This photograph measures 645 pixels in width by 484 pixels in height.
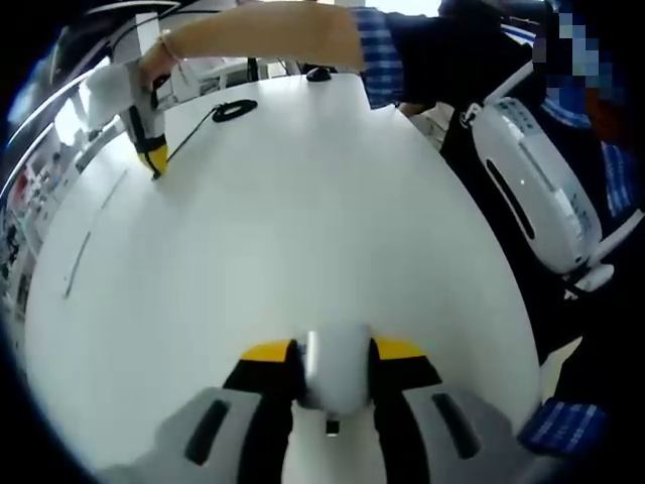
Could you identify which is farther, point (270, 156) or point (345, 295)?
point (270, 156)

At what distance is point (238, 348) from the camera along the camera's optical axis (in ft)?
0.39

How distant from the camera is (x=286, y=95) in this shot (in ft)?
1.31

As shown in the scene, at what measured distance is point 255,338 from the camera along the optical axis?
0.405 ft

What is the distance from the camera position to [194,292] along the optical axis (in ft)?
0.46

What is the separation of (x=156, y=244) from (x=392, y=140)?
316mm

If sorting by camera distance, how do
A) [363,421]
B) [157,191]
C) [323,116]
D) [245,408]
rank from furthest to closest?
[323,116]
[157,191]
[363,421]
[245,408]

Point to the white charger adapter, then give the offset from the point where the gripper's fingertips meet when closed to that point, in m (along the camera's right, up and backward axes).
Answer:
(336,371), offset (0.007, -0.014, 0.033)

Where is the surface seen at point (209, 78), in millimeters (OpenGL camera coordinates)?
(-1301, 1791, -1535)

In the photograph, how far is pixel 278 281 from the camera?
14.7cm

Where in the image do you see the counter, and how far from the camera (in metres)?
(302,202), 0.191 metres

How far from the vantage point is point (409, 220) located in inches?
7.00

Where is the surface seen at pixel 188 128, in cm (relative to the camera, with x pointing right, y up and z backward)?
(-30.1, 24.4, -34.0)

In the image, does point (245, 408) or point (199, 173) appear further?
point (199, 173)

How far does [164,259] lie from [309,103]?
0.37 m

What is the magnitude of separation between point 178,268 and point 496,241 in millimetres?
300

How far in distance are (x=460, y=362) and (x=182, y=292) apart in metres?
0.21

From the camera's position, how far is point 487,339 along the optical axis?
0.372 ft

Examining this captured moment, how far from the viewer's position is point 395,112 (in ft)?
1.08
